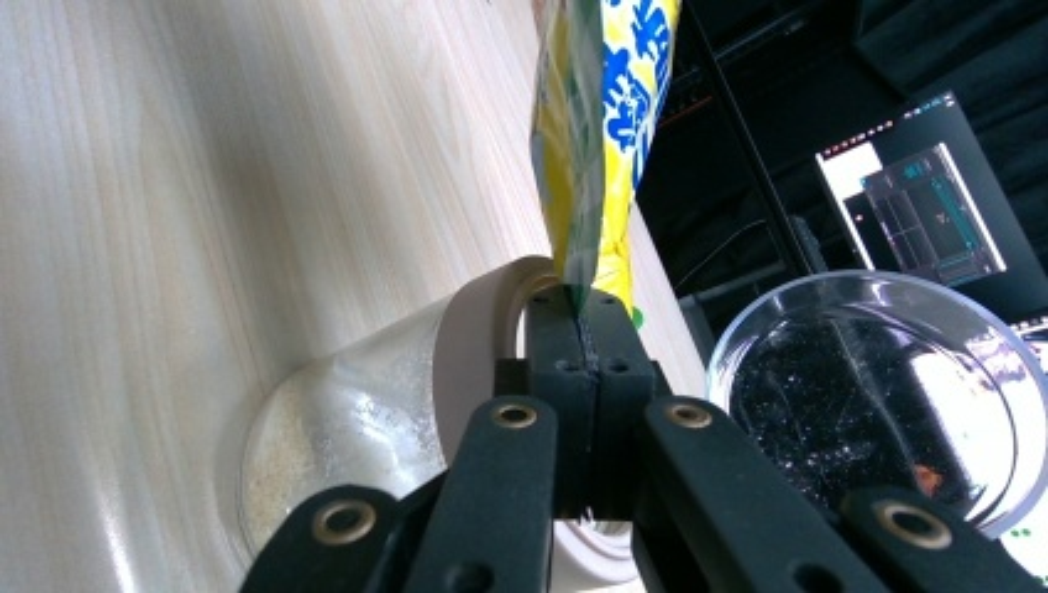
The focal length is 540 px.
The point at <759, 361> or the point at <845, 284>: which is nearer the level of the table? the point at <759, 361>
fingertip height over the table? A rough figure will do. 4 inches
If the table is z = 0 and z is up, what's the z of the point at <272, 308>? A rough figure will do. 0 inches
